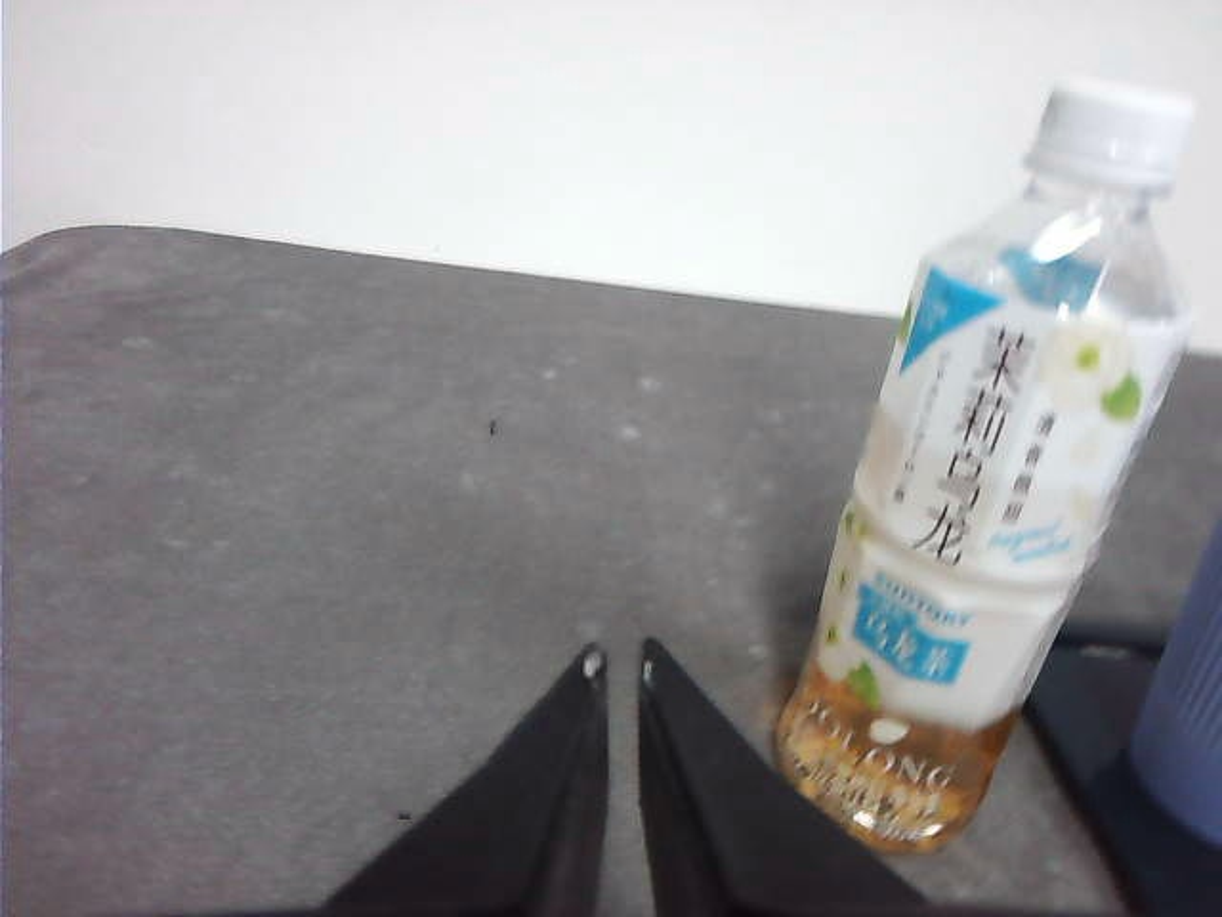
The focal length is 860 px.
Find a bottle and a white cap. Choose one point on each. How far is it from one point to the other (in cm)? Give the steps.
Bottle: at (1041, 339), depth ~ 19.2 cm
White cap: at (1104, 132), depth ~ 19.0 cm
Offset across the image ~ 4.6 cm
Depth offset = 19.2 - 19.0 = 0.2 cm
Distance = sqrt(offset across the image**2 + depth offset**2) = sqrt(4.6**2 + 0.2**2) = 4.6 cm
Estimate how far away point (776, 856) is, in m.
0.072
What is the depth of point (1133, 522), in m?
0.489
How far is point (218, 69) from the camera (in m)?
0.638
